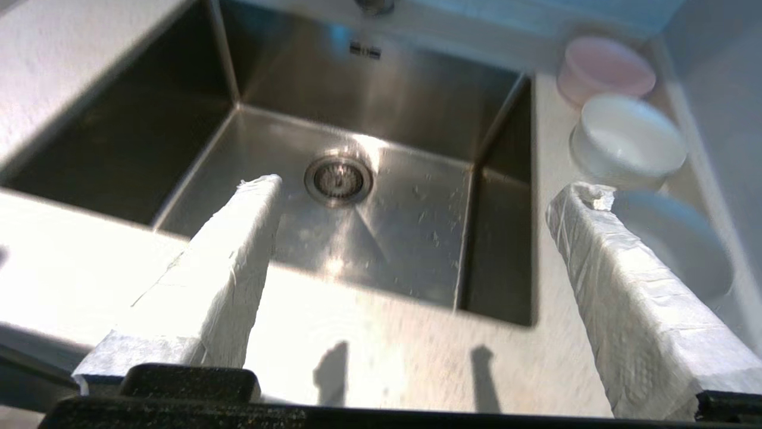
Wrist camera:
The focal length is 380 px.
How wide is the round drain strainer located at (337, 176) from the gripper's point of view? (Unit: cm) 11.4 cm
